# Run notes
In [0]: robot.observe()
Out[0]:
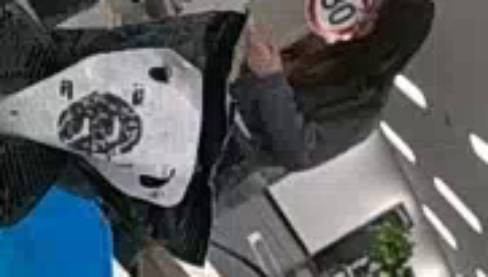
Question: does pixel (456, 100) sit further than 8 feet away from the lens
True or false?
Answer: true

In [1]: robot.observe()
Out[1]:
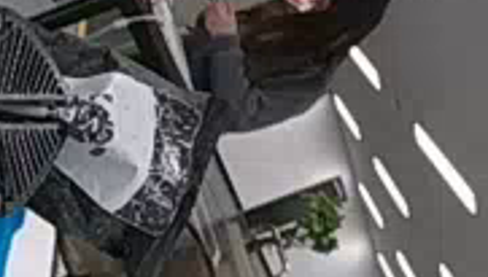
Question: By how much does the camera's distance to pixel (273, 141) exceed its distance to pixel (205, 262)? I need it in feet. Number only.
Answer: 26.6

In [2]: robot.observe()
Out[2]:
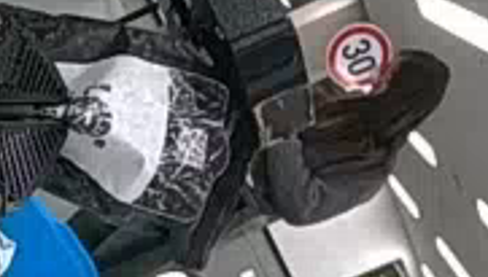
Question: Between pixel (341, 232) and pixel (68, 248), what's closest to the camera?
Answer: pixel (68, 248)

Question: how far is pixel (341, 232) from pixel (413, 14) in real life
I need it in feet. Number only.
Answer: 17.7

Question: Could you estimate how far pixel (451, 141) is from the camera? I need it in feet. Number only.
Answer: 19.1

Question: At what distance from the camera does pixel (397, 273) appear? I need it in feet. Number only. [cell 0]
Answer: 28.6

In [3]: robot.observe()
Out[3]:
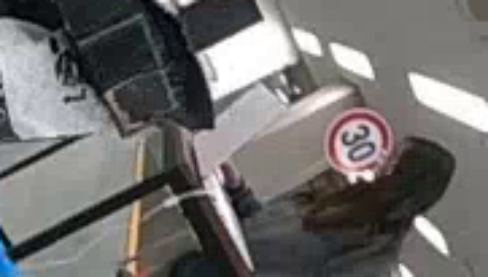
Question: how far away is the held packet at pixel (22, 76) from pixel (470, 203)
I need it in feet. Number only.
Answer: 18.2

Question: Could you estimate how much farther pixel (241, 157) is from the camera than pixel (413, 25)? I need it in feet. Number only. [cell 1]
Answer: 16.9

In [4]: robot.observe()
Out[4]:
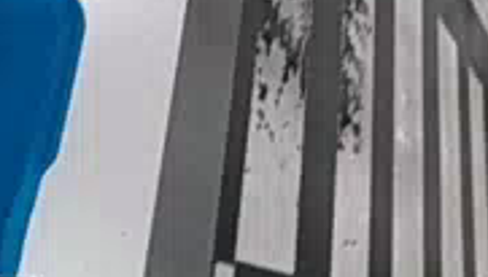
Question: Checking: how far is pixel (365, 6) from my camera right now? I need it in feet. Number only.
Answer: 10.4

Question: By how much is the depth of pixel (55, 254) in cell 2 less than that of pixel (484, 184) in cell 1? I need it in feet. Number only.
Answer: 14.3

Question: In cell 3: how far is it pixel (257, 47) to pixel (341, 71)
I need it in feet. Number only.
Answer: 7.1

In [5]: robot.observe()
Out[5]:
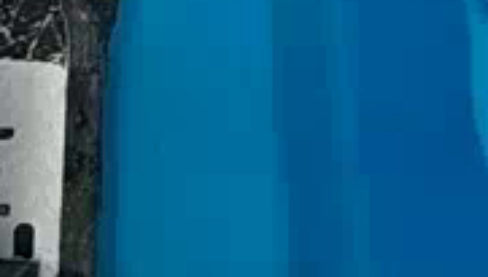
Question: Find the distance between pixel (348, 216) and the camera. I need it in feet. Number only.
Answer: 0.8

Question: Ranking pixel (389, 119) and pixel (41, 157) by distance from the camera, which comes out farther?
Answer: pixel (389, 119)

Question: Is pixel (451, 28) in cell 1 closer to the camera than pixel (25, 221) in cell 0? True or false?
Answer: false

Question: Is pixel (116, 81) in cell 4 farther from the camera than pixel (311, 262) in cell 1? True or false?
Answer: false

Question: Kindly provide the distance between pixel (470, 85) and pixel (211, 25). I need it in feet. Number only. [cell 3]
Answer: 18.6

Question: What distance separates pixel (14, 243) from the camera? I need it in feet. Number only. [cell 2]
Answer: 1.9

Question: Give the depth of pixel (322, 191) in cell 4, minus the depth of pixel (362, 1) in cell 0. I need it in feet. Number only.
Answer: -4.2

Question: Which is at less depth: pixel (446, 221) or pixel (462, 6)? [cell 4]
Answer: pixel (446, 221)

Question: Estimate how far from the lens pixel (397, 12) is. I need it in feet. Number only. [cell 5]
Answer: 0.8

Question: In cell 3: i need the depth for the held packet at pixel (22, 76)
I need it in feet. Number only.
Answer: 0.8

